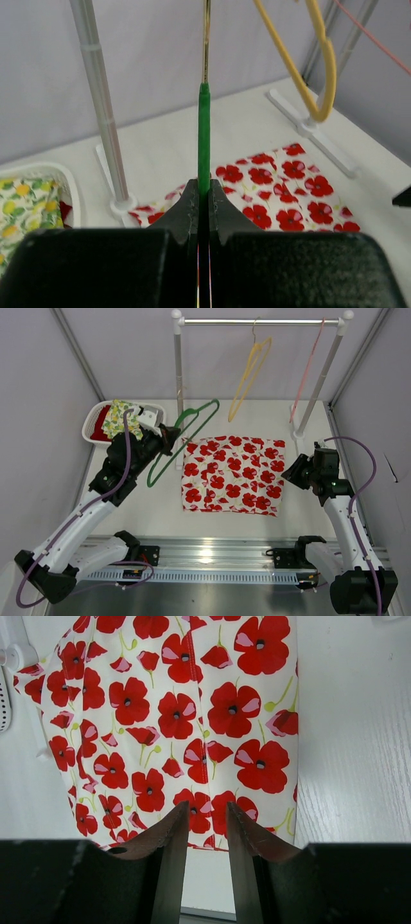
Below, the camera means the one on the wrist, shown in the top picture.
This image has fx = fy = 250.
Euclidean distance point <284, 227> to point <164, 77> (meters)	0.46
far object point <164, 77> vs point <87, 56>	point <164, 77>
more distant: point <202, 133> or point <255, 120>	point <255, 120>
farthest of point <284, 227> and point <182, 231>	point <284, 227>
3D dist point <182, 231> to point <202, 133> (meters)	0.06
distance camera to point <137, 291> (meters)	0.03
distance point <255, 120> to point <137, 291> (meters)	0.74
